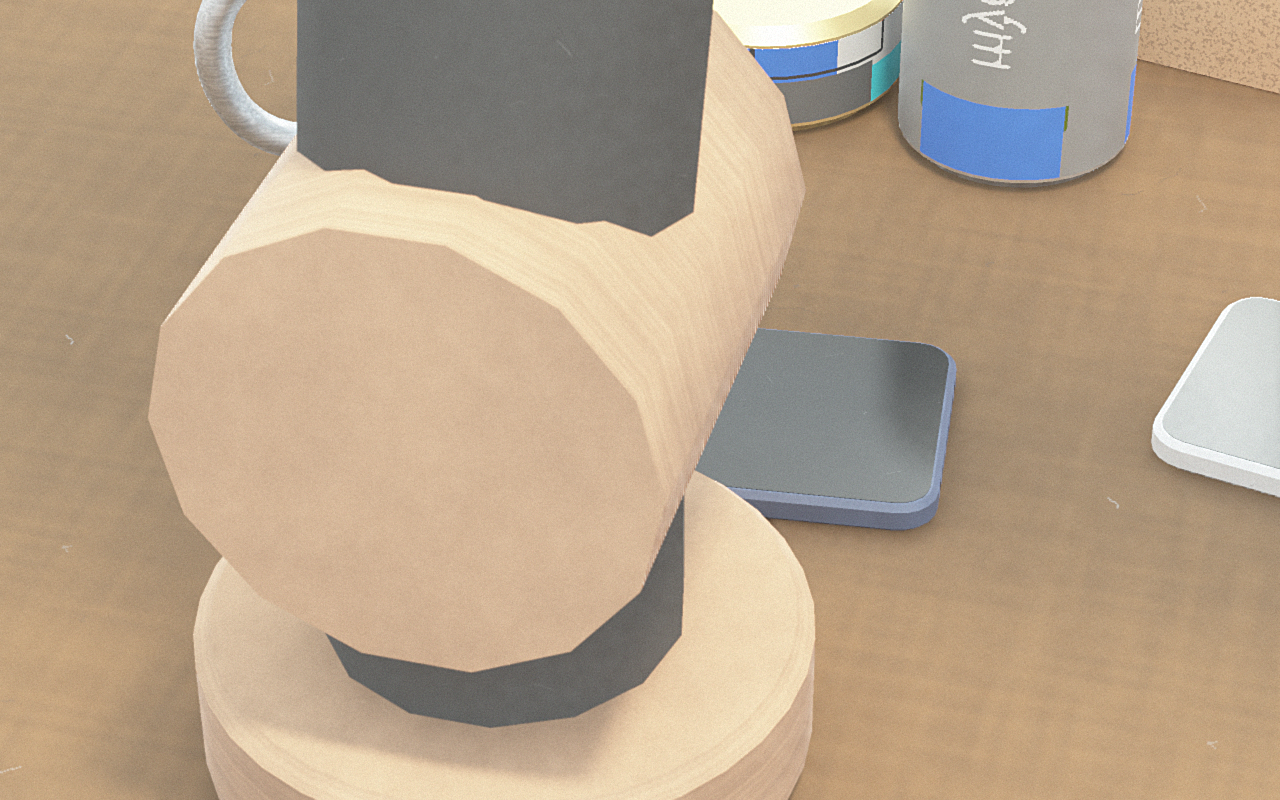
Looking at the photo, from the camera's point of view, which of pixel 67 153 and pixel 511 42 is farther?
pixel 67 153

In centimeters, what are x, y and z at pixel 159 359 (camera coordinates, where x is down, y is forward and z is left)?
(-0.8, 61.1, 9.1)

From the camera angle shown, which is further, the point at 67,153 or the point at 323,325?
the point at 67,153

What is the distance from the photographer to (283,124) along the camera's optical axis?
34.45 inches

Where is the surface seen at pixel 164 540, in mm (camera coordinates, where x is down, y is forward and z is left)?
(34, 774, 114)

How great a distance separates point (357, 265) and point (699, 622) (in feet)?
0.481

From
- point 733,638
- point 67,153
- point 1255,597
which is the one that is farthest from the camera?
point 67,153

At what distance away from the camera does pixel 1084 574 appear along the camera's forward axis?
0.762 m

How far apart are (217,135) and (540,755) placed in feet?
1.044

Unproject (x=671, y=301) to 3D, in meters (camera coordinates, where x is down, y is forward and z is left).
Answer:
(-0.019, 0.607, -0.006)

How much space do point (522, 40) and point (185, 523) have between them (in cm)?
24.6

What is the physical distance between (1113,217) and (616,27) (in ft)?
1.117

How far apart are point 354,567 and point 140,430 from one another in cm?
19.6

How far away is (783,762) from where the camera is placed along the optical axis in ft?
2.248

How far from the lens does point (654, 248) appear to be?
610 mm

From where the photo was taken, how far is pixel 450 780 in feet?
2.150

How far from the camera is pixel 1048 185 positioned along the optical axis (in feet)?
2.951

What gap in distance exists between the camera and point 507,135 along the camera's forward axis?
22.90 inches

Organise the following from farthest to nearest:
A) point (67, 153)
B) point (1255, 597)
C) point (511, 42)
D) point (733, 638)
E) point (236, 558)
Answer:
1. point (67, 153)
2. point (1255, 597)
3. point (733, 638)
4. point (236, 558)
5. point (511, 42)

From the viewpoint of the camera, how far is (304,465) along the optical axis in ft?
2.023

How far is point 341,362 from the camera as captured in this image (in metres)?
0.599

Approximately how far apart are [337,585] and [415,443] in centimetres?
4.3
